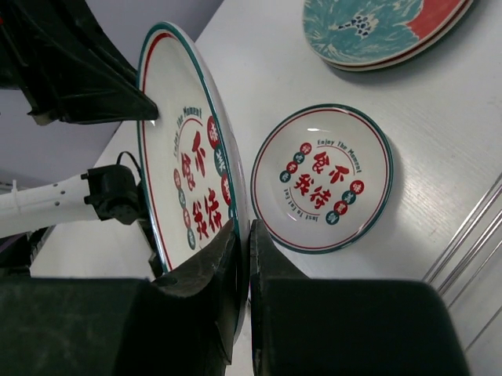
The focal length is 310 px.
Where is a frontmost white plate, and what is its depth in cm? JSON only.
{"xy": [321, 176], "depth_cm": 41.3}
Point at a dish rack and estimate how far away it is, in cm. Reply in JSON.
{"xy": [464, 274], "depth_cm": 30.4}
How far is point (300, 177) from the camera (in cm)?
43.3
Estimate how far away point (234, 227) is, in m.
0.124
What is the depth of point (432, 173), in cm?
34.1
